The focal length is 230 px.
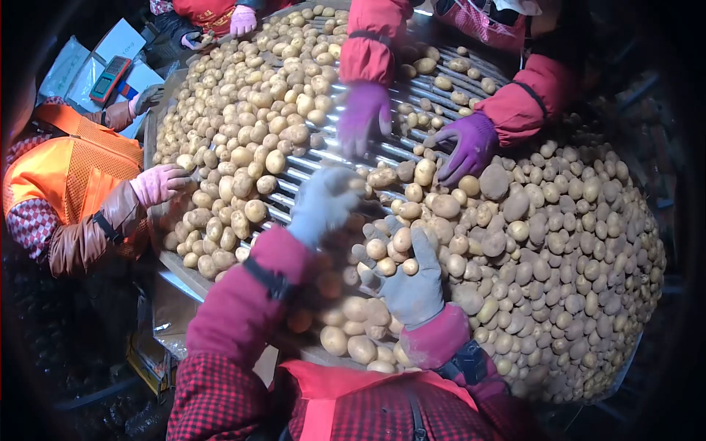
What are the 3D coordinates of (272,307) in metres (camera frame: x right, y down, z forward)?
(-0.100, 0.112, 0.277)

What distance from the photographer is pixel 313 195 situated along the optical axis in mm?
311

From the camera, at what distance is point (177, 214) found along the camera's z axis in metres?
0.470

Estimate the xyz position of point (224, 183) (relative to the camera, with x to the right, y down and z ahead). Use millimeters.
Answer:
(-262, -85, 428)

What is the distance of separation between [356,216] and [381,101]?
0.221 meters

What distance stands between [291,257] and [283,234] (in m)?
0.032

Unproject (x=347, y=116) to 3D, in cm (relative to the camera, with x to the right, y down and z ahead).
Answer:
(0.1, -20.4, 39.9)

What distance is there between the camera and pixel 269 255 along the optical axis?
0.277 metres

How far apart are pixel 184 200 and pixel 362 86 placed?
46.5 centimetres

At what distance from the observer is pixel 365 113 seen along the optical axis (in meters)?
0.376

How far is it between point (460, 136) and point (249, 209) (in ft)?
1.391

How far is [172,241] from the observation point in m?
0.426

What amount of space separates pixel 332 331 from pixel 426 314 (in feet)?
0.601

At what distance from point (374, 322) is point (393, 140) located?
0.355m

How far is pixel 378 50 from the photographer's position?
0.330m

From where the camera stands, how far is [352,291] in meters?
0.403

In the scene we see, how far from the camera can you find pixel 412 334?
0.895 feet

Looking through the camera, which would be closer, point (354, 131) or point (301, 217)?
point (301, 217)

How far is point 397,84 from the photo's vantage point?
17.84 inches
